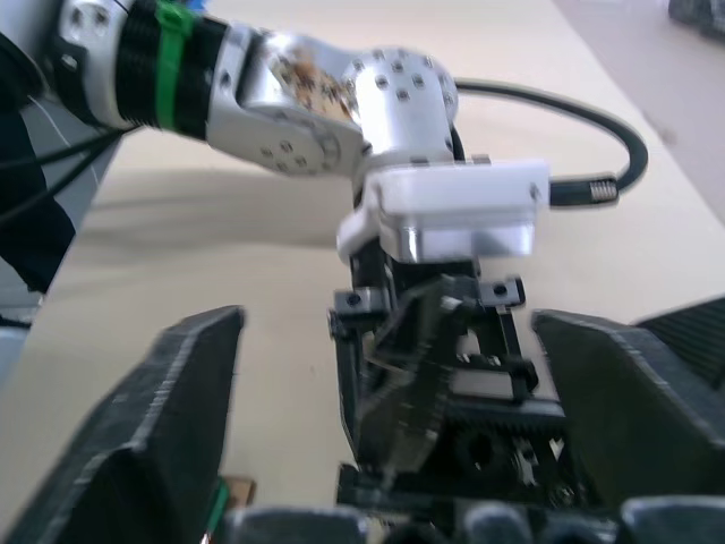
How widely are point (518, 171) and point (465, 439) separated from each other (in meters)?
0.07

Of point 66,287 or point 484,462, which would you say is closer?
point 484,462

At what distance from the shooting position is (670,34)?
0.45 meters

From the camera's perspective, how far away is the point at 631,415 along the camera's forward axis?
0.231 feet

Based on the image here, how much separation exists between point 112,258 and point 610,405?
9.63 inches

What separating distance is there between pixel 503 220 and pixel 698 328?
0.05 m

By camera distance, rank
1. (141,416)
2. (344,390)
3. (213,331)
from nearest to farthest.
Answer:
1. (141,416)
2. (213,331)
3. (344,390)

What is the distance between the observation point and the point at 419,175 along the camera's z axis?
0.391 feet

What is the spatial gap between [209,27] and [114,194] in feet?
0.43

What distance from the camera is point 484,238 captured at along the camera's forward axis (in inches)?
4.75

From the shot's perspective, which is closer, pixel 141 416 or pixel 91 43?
pixel 141 416

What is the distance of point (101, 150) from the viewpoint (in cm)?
23.5

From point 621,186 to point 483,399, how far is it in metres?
0.08

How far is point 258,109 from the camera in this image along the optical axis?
19.5 centimetres

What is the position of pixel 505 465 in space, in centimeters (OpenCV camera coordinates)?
(4.0, 5.4, 12.4)

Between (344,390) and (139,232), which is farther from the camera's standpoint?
(139,232)

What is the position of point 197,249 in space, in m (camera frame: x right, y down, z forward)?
(-0.092, -0.012, 0.247)

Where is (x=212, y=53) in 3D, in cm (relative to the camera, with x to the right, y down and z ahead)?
(-6.4, -9.3, 18.9)

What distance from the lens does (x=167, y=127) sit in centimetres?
20.6

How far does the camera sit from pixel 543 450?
12.6 centimetres

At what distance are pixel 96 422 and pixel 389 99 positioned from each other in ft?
0.57

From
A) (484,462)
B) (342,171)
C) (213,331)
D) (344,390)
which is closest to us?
(213,331)

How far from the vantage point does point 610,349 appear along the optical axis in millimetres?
76
